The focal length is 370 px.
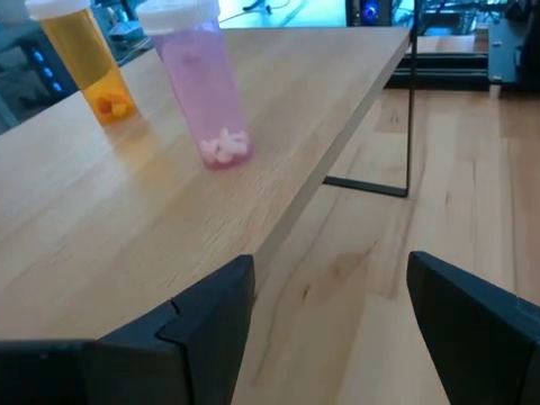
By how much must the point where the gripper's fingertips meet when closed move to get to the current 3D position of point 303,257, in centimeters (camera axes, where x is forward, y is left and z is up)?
(19.4, -1.0, -2.5)

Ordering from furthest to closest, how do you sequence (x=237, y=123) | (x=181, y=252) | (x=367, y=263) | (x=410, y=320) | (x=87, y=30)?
1. (x=367, y=263)
2. (x=410, y=320)
3. (x=87, y=30)
4. (x=237, y=123)
5. (x=181, y=252)

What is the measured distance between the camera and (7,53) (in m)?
2.880

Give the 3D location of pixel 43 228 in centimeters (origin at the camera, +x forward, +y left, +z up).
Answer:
(15.6, 9.4, -1.1)

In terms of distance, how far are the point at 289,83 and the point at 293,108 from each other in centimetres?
3.3

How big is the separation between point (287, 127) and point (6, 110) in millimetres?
3328

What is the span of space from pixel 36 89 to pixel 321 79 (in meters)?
3.470

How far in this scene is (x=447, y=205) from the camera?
0.311m

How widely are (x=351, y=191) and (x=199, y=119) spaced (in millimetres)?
231

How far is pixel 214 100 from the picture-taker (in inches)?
5.60

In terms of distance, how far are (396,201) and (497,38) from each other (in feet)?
1.121

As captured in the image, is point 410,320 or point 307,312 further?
point 307,312

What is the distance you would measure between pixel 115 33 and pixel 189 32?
4006 mm

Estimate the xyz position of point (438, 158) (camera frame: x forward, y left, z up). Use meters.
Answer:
(0.361, -0.172, 0.045)

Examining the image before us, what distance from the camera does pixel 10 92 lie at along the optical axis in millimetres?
2977

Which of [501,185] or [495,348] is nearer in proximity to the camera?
[495,348]

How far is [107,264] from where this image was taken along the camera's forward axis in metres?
0.132

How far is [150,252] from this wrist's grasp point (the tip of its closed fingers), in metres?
0.065

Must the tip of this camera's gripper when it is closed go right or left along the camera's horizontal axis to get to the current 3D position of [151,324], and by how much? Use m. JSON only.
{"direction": "left", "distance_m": 0.039}

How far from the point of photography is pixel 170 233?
0.449 feet

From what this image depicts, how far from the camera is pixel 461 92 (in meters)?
0.446

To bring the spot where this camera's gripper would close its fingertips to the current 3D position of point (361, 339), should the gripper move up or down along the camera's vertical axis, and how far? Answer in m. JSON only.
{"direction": "down", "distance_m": 0.071}

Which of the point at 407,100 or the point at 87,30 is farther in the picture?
the point at 407,100

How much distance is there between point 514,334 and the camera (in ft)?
0.189

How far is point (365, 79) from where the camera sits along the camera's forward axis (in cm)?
20.7

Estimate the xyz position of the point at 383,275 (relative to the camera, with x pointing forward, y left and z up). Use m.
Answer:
(0.273, -0.087, -0.056)

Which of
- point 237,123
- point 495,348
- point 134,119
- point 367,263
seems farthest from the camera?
point 367,263
